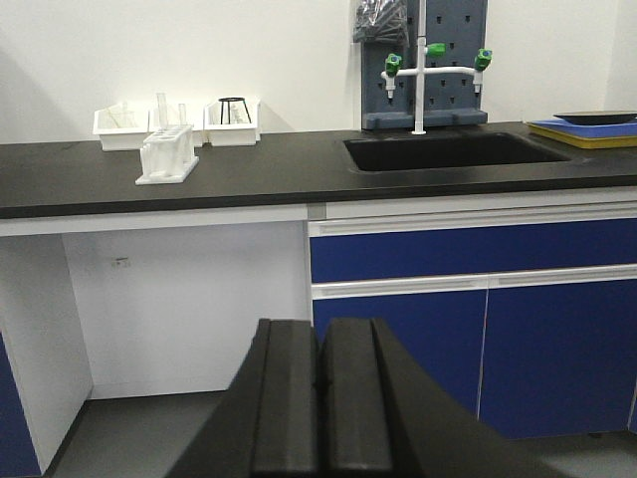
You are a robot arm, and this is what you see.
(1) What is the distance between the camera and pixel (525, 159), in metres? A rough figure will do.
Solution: 1.37 metres.
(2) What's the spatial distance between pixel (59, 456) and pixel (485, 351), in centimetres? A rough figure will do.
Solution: 115 centimetres.
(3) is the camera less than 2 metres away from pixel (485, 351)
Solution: Yes.
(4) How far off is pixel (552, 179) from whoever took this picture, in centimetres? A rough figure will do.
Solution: 100 centimetres.
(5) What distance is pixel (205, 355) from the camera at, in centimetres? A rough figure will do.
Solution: 153 centimetres.
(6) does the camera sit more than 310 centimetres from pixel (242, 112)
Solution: No.
